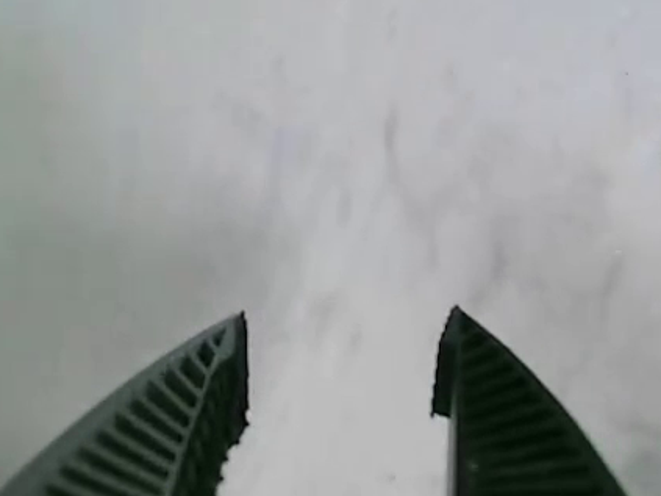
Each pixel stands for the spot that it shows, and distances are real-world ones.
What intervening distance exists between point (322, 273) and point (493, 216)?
0.047 metres

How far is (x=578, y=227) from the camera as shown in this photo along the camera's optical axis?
0.190 m

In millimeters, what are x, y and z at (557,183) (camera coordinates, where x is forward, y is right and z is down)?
(191, 59, -17)

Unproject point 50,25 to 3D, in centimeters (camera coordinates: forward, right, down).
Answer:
(19.9, -8.1, -6.5)

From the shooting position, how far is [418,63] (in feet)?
0.647

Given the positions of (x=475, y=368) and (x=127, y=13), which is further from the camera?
(x=127, y=13)

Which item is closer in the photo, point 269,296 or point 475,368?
point 475,368

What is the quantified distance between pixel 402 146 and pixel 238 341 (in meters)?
0.093

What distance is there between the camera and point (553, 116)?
19.4 cm

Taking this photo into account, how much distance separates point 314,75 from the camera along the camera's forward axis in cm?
19.6

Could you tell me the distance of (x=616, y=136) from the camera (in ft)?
0.635

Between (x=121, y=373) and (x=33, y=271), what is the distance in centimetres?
3.6

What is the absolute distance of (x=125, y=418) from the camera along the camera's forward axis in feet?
0.319

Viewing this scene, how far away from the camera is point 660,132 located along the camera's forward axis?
0.194 meters

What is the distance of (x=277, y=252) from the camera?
0.615ft

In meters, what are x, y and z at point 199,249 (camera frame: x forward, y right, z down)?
(0.187, -0.035, 0.000)

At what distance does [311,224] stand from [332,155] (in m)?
0.020

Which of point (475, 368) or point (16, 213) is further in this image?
point (16, 213)

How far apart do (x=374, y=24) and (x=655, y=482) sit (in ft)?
0.446

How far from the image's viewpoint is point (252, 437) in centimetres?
17.9
